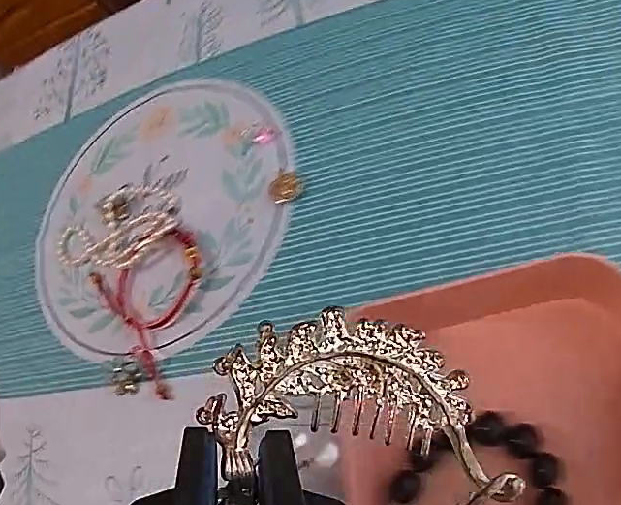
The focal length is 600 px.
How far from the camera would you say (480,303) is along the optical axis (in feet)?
0.83

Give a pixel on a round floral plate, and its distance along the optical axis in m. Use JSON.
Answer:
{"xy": [68, 215], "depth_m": 0.413}

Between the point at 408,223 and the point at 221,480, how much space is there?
0.21 m

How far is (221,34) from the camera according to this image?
427mm

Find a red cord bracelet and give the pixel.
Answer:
(158, 290)

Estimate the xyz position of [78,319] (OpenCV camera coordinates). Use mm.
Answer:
(-153, 43, 369)

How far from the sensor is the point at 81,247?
0.40 meters

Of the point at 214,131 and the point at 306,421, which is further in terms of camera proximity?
the point at 214,131

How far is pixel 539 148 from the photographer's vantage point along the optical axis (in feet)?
0.97

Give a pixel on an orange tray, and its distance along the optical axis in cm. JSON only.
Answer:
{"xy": [574, 319], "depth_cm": 25.3}

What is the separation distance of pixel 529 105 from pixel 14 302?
37.5 centimetres

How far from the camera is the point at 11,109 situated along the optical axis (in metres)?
0.51

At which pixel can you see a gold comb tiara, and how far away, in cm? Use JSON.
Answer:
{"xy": [352, 377], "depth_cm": 13.2}

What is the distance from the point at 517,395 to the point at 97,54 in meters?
0.44

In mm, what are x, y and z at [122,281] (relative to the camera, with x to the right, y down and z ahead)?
(-120, 18, 366)

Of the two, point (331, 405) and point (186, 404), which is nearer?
point (331, 405)

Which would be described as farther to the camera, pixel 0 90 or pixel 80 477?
pixel 0 90

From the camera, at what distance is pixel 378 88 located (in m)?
0.35

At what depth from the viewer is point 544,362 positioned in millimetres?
251

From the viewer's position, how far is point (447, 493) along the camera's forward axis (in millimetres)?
239

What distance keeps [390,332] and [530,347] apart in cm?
14.9
